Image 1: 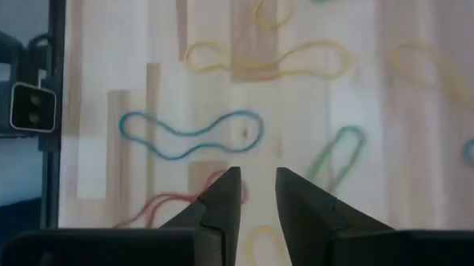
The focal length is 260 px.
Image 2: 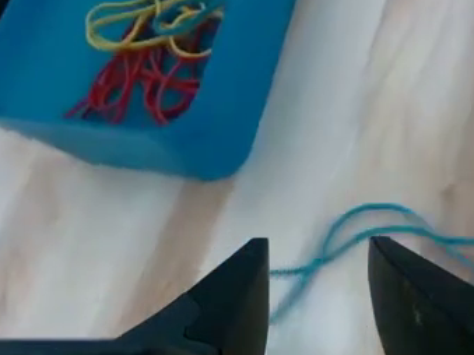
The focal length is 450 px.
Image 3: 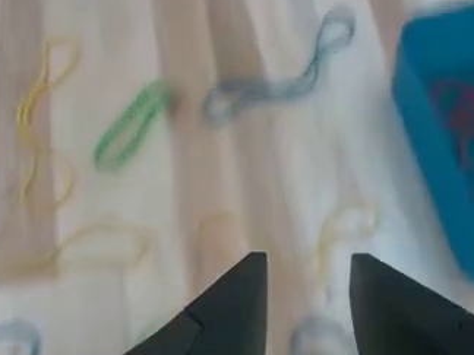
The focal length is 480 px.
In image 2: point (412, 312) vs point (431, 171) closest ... point (412, 312)
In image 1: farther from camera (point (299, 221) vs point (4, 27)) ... point (4, 27)
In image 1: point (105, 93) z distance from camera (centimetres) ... 27
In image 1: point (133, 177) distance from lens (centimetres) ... 26
